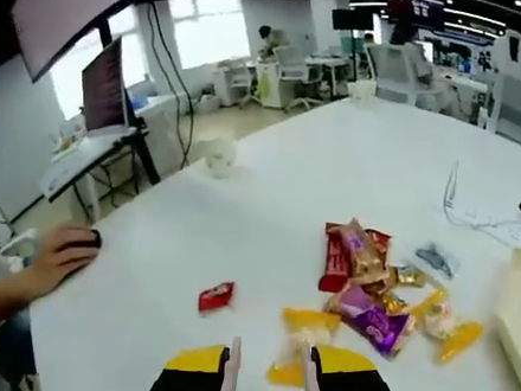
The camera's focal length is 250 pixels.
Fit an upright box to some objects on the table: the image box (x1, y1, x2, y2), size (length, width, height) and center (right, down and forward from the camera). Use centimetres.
- yellow candy packet: [410, 289, 484, 363]; [6.9, 5.4, 2.1]; [17.2, 11.1, 16.0] cm

